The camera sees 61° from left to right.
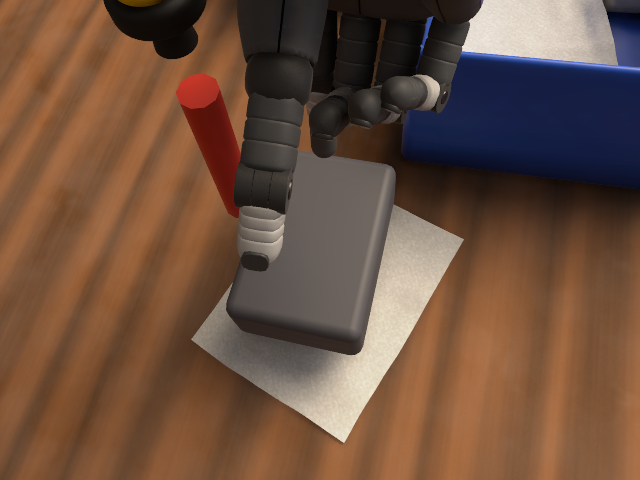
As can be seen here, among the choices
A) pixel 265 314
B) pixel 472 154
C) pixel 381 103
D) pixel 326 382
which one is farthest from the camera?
pixel 472 154

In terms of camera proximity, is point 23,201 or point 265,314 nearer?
point 265,314

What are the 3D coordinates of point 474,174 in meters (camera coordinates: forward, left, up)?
(0.455, -0.128, 0.054)

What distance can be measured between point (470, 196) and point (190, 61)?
298 millimetres

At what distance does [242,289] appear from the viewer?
351mm

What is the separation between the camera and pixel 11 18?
58.2 cm

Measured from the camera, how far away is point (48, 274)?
1.483 feet

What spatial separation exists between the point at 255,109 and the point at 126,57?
0.43m

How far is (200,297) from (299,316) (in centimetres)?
12.3

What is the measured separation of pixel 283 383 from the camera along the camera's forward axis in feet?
1.30

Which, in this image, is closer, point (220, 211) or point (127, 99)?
point (220, 211)

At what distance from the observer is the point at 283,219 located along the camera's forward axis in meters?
0.18

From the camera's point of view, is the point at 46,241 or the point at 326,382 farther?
the point at 46,241

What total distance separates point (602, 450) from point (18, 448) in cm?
40.6

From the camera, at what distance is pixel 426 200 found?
0.45 metres

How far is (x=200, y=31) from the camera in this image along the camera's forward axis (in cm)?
55.0

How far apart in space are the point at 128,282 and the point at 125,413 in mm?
103

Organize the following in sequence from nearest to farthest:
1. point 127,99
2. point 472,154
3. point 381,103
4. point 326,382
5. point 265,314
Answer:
1. point 381,103
2. point 265,314
3. point 326,382
4. point 472,154
5. point 127,99

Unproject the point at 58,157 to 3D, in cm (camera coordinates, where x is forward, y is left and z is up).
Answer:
(50.1, 23.9, 7.5)

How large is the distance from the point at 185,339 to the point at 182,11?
0.924 feet

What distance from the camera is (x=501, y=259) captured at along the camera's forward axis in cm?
42.3

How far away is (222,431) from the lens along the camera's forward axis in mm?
388

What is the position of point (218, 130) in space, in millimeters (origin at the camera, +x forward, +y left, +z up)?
(262, 49, 52)
